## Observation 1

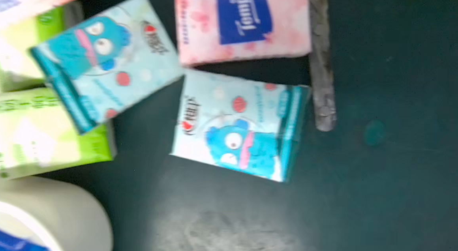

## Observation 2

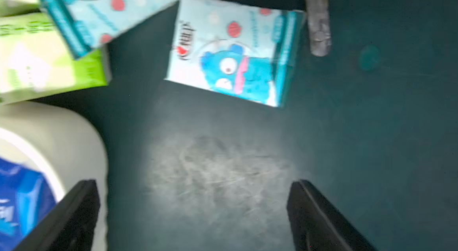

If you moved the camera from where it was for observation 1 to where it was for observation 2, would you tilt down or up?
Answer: down
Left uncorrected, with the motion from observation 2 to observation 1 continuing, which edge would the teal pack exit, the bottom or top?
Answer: bottom
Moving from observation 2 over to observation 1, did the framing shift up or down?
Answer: up
